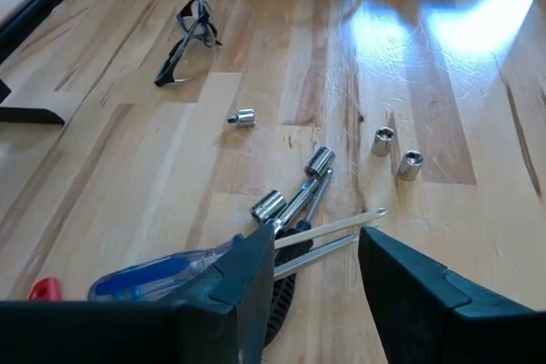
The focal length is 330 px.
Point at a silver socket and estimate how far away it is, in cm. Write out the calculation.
Pixel: (412, 158)
Endpoints: (402, 179), (416, 151)
Apparent size = √((416 - 402)² + (179 - 151)²) = 31 px
Actual size ≈ 2.5 cm
Depth = focal length · actual size / apparent size = 330 · 2.5 / 31 = 26.6 cm
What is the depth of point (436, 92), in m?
0.335
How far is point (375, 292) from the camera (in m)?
0.089
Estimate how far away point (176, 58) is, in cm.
37.0
